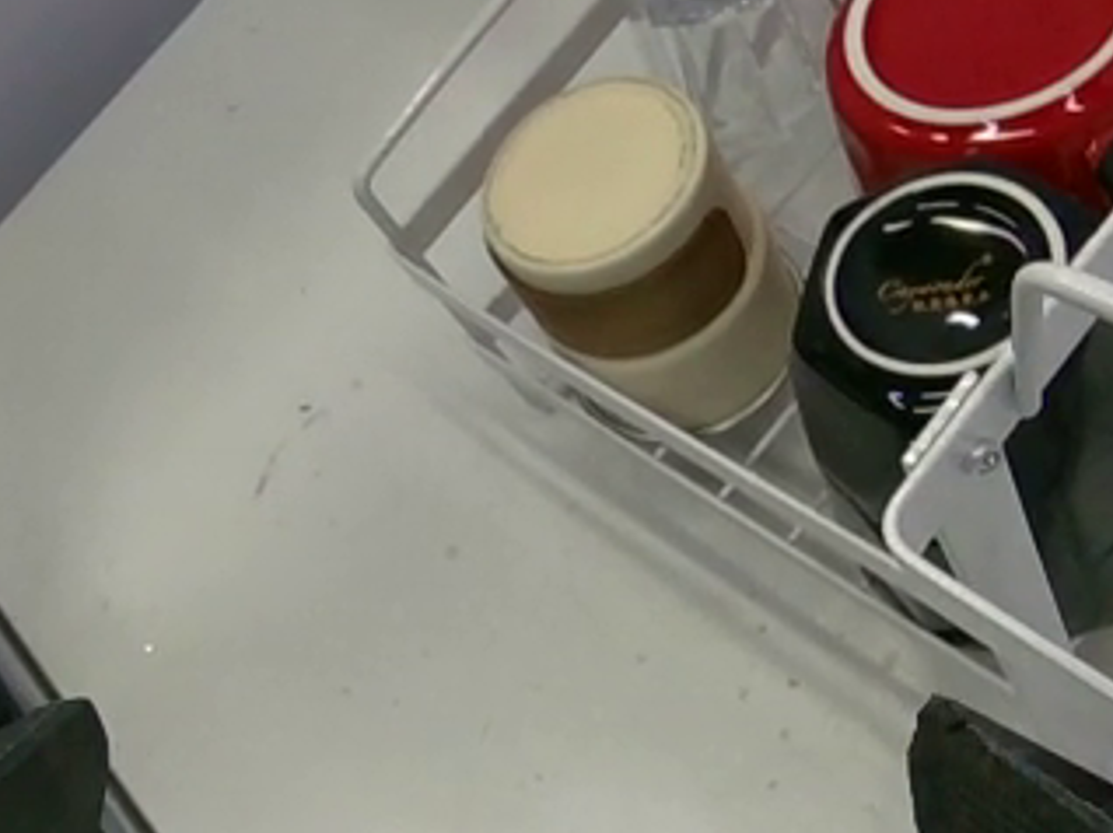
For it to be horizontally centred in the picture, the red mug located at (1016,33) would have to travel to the left.
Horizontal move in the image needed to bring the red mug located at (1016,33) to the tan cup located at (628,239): left.
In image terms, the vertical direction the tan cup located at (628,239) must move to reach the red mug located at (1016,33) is up.
